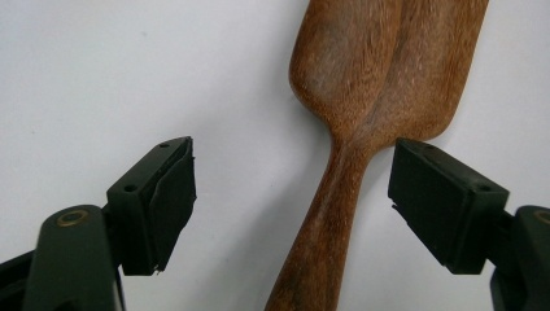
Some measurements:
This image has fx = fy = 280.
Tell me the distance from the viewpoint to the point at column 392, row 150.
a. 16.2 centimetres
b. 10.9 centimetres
a
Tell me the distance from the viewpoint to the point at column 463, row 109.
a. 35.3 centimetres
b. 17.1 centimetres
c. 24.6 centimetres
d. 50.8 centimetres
b
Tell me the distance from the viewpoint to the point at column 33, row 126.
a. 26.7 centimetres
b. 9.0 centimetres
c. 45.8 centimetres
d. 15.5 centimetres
d
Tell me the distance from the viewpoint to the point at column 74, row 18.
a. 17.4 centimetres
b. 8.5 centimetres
a
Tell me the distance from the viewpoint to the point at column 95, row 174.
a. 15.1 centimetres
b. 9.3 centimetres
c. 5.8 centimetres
a
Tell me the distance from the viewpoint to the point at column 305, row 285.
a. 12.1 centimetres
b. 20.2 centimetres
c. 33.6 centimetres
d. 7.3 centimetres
a
